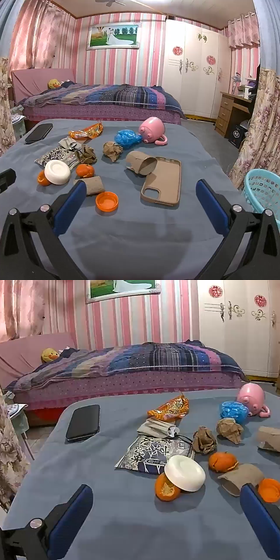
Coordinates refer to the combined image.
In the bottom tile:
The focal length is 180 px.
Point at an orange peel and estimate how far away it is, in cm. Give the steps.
Pixel: (166, 488)
Endpoints: (157, 497), (171, 482)
Size in pixels = √((171 − 157)² + (497 − 482)²) = 21 px
Real size ≈ 2.7 cm
Distance = focal length × real size ÷ size in pixels = 180 × 2.7 ÷ 21 = 23.1 cm
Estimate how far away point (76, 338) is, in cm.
270.4
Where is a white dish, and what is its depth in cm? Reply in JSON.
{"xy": [184, 473], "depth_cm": 23.8}
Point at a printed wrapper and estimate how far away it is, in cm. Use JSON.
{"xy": [153, 451], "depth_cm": 30.8}
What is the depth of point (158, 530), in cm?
19.5
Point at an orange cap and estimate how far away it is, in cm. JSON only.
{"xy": [270, 489], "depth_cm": 22.8}
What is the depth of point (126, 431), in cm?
38.5
